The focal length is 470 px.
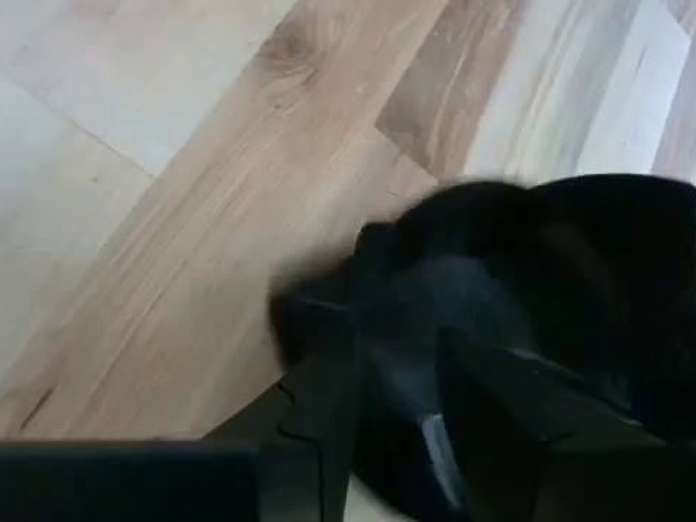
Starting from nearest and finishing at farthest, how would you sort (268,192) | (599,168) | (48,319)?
(48,319)
(268,192)
(599,168)

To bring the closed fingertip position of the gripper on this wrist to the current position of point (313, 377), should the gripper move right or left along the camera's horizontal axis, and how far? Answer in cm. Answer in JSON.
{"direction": "left", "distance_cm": 1.7}

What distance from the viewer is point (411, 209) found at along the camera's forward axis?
166 mm

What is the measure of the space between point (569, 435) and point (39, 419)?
0.116 metres

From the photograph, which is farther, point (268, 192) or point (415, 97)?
point (415, 97)

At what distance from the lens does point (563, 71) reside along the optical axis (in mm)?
213

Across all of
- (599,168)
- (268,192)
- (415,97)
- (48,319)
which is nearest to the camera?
(48,319)

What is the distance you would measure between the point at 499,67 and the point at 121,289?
167 millimetres

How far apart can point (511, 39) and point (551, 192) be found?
7.3 cm

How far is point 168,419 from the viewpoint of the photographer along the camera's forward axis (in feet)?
0.408

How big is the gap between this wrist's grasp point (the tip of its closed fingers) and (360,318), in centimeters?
3.7

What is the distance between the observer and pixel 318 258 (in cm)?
14.9

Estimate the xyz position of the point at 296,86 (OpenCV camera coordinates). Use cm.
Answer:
(-1.7, -5.7, 15.3)

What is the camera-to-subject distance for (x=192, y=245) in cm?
13.3

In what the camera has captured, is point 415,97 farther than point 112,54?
Yes

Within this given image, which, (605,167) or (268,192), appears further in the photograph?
(605,167)

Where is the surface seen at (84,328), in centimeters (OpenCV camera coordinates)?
(-6.7, 1.7, 11.9)

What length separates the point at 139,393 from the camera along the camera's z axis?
0.402 ft

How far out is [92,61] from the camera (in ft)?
0.418

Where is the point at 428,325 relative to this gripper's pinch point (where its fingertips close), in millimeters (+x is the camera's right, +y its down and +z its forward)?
(14, 2, 42)

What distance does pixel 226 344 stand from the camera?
0.438 feet

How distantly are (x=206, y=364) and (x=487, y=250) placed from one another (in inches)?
4.02

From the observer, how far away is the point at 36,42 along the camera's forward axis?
0.122 metres

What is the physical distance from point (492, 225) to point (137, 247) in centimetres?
11.7

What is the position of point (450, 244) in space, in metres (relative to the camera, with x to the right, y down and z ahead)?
(0.036, -0.006, 0.164)

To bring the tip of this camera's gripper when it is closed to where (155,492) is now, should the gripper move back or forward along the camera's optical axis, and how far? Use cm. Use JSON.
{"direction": "back", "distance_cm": 7.3}
